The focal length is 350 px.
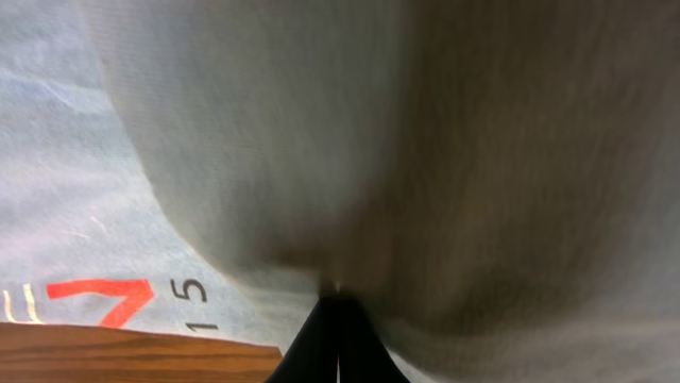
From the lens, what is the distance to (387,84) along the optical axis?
0.077 metres

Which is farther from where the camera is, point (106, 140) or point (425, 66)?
point (106, 140)

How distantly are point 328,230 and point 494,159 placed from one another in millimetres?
49

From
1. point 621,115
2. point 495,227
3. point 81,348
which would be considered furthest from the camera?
point 81,348

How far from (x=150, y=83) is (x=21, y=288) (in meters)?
0.129

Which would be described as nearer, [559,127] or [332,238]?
[559,127]

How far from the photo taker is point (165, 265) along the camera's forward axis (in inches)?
4.83

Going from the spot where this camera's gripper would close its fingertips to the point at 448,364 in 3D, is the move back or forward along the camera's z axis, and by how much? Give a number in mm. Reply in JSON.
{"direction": "forward", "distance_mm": 23}

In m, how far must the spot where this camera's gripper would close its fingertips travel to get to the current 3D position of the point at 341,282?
0.018

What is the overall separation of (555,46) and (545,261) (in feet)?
0.174

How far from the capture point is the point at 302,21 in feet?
0.239

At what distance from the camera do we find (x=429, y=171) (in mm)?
86

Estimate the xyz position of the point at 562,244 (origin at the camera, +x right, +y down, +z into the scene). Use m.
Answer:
(0.056, 0.013, 0.085)

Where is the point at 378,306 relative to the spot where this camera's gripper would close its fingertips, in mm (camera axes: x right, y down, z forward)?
(14, 4, 19)

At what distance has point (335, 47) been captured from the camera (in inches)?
2.94

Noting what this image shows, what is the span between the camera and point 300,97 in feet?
0.270

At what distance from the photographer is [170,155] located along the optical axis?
9.9cm

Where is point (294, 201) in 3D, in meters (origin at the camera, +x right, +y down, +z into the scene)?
(-0.012, 0.003, 0.099)

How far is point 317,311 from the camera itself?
0.081 meters

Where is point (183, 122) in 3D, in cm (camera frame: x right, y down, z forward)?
(-4.1, -1.8, 9.2)

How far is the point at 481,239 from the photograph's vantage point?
91 millimetres

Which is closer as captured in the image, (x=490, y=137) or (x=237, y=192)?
(x=490, y=137)

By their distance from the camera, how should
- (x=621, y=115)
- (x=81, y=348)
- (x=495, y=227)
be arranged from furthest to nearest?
(x=81, y=348), (x=495, y=227), (x=621, y=115)

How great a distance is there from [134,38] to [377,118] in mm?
62

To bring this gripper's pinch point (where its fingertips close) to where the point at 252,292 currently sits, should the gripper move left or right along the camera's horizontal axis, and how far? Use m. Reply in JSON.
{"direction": "left", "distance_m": 0.029}

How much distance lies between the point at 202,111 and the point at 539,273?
9.9 centimetres
